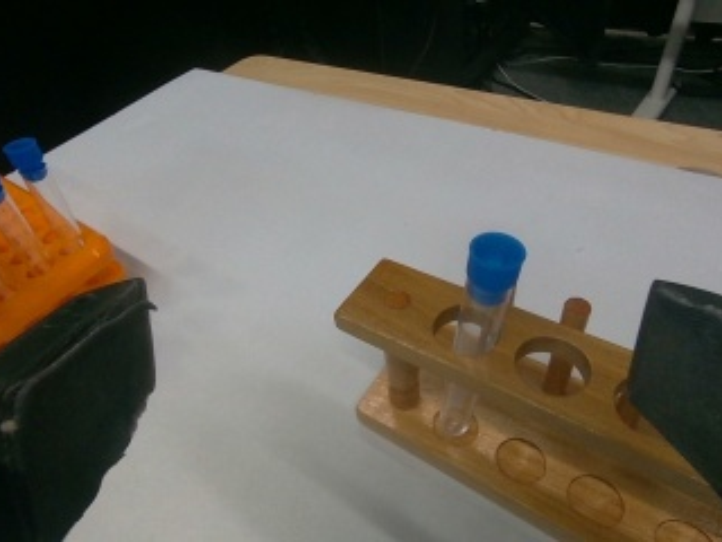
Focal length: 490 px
Q: Work out whether the surface at column 23, row 59 or the wooden rack at column 540, row 416 is the more distant one.
A: the wooden rack at column 540, row 416
B: the surface at column 23, row 59
A: B: the surface at column 23, row 59
Q: Guess how far the surface at column 583, row 421 is from the lens.
A: 48.1 cm
B: 14.4 cm
C: 26.3 cm
D: 7.9 cm
A: B: 14.4 cm
Q: The surface at column 714, row 400 vs the surface at column 48, row 267: is the first one farther from the camera?
A: No
B: Yes
A: A: No
Q: Could you estimate how far the surface at column 77, row 46 is from the camera?
A: 101.1 cm
B: 62.2 cm
A: A: 101.1 cm
Q: The wooden rack at column 540, row 416 and the surface at column 702, row 306: distance?
A: 1.5 cm
B: 8.7 cm
C: 4.8 cm
D: 2.7 cm
A: B: 8.7 cm
Q: What's the z-distance of the surface at column 371, row 502 from the camera?
A: 8.1 cm
B: 13.3 cm
C: 21.7 cm
A: C: 21.7 cm
Q: What's the depth of the surface at column 702, row 306 in this frame?
A: 11.9 cm
B: 7.4 cm
A: B: 7.4 cm
